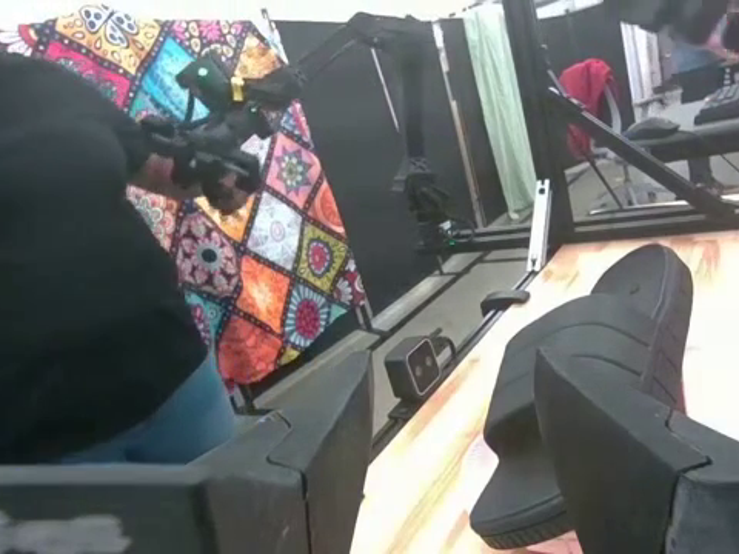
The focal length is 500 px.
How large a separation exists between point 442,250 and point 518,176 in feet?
9.709

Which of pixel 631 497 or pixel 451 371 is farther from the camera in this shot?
pixel 451 371

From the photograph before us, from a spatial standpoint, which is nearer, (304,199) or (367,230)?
(304,199)

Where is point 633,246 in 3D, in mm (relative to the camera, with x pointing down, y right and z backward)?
(-43, 379, -687)

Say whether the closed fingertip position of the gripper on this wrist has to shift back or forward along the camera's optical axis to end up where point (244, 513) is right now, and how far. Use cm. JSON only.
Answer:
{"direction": "back", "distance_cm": 6.6}

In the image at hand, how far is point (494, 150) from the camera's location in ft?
11.823

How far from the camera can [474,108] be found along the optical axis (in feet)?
11.494

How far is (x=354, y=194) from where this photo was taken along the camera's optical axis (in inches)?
118.02

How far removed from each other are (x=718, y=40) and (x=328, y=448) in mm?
445

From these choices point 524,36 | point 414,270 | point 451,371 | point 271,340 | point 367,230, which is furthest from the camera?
point 414,270

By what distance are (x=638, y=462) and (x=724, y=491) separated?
1.5cm

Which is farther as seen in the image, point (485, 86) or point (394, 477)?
point (485, 86)

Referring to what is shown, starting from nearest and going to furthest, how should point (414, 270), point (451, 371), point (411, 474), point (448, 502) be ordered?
point (448, 502)
point (411, 474)
point (451, 371)
point (414, 270)

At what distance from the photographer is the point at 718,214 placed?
25.83 inches

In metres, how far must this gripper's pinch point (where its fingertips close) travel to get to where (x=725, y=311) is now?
0.478

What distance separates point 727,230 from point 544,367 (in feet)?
2.345

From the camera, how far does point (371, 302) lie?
310.2cm

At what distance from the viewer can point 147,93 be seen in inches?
82.03

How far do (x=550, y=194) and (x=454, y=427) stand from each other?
46.2 cm

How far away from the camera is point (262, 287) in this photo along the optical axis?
8.039 ft

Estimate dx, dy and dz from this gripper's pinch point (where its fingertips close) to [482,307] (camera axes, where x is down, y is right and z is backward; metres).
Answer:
(0.020, 0.131, -0.542)

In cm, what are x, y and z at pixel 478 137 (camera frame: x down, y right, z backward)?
(-100.1, 78.3, -354.0)

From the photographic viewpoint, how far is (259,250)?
2463mm

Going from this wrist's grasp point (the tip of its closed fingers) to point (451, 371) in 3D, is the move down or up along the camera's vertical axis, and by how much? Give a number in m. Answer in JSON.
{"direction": "down", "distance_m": 0.079}

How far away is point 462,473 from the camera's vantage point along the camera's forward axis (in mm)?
366

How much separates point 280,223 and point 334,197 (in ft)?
1.453

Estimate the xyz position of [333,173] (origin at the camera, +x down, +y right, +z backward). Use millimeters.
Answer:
(-594, -201, -2887)
